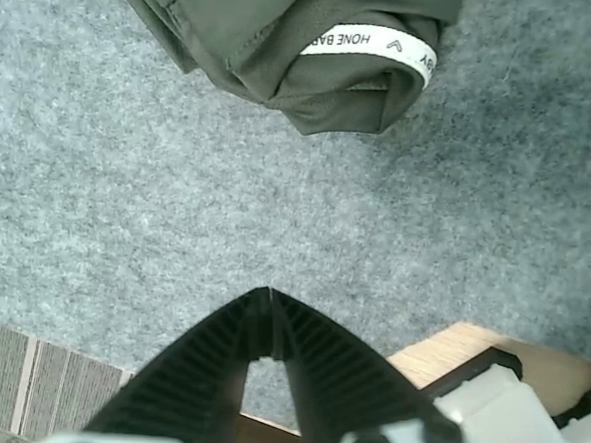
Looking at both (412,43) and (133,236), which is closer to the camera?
(412,43)

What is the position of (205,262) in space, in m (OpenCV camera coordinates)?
(-0.043, 0.020, 0.216)

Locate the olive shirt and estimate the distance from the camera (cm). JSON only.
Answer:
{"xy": [308, 34], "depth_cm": 16.6}

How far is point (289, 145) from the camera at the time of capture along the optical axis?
195 millimetres

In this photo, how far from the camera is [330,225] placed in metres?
0.203

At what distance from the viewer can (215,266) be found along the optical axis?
216mm

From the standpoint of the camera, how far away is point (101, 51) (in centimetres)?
19.2

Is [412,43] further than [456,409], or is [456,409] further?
[456,409]

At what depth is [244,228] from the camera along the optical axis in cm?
20.9

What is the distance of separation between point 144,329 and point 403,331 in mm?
129

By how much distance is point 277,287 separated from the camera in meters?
0.215

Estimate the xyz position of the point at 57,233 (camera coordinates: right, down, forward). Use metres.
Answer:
(-0.115, 0.006, 0.219)

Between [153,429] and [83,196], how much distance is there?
16.0cm

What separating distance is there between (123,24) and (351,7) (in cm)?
9.6

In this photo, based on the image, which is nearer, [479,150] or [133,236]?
[479,150]

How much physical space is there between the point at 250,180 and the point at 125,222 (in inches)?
2.55

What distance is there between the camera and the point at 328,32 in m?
0.167

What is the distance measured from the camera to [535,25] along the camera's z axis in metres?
0.172
